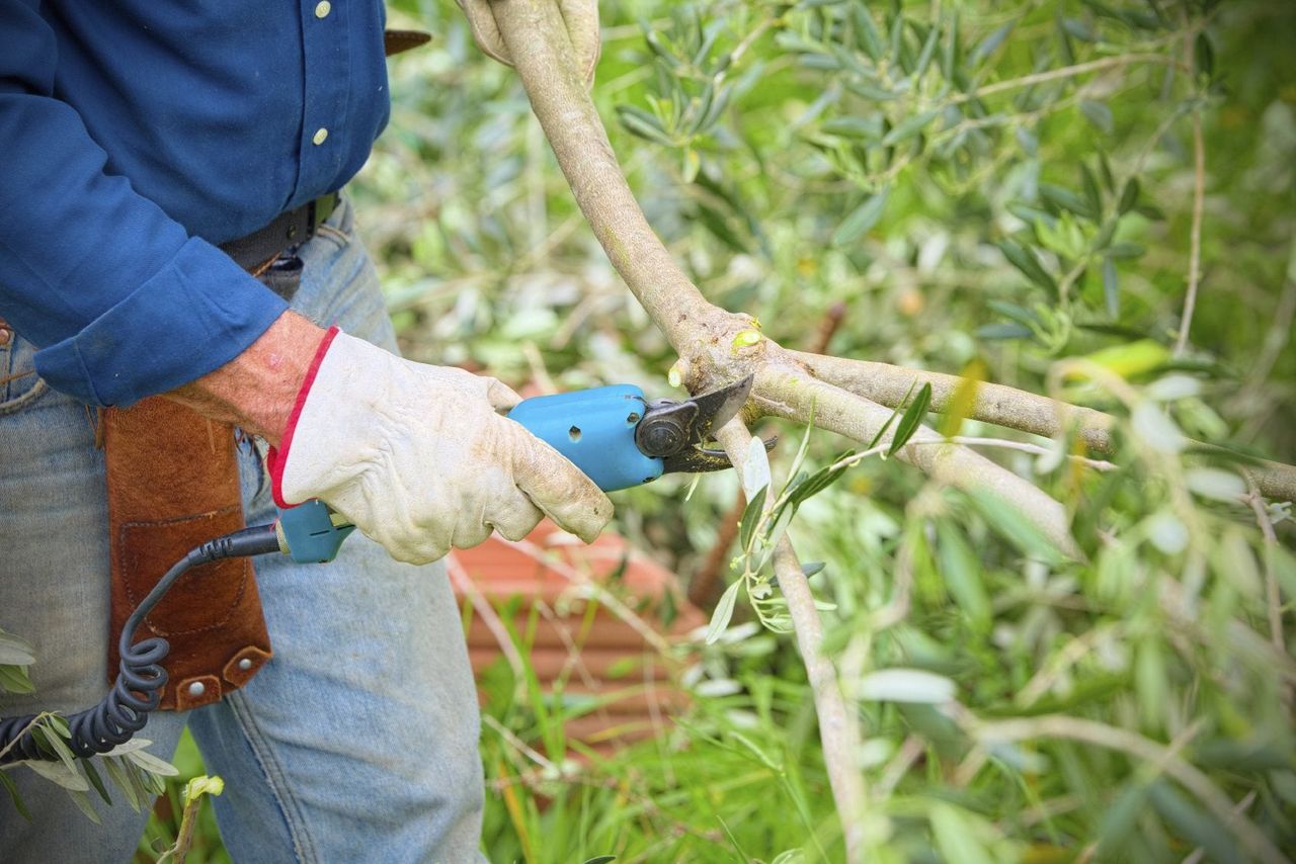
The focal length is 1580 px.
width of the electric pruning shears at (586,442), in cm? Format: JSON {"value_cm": 6.3}
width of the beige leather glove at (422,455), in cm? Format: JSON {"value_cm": 11.5}
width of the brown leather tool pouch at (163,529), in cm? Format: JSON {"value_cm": 8.5}
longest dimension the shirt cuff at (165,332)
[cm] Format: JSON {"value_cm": 13.3}
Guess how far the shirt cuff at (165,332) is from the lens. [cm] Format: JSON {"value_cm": 88.6}
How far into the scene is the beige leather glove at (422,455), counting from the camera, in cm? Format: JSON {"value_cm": 91.8}
